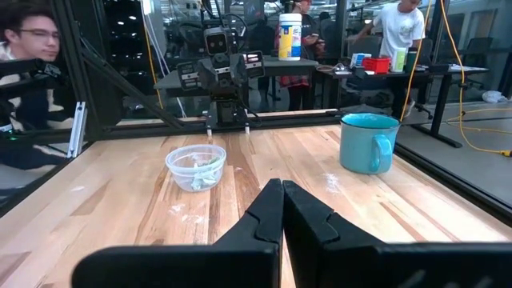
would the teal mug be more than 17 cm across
No.

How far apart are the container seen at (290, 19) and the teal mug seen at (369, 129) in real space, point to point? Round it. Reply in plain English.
Around 100 cm, point to point.

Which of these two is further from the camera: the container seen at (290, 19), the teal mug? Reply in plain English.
Looks like the container.

